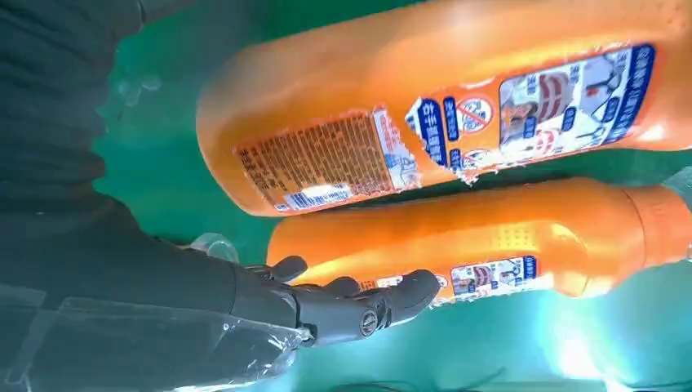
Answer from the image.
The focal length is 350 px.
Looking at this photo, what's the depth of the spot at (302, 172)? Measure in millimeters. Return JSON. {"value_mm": 161}
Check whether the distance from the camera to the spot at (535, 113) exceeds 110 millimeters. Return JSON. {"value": true}
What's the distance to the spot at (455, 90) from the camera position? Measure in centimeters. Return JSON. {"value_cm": 13.1}
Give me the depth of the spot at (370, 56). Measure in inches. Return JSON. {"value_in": 5.2}
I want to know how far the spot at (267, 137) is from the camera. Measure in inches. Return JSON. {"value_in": 5.9}
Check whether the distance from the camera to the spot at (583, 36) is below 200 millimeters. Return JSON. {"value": true}
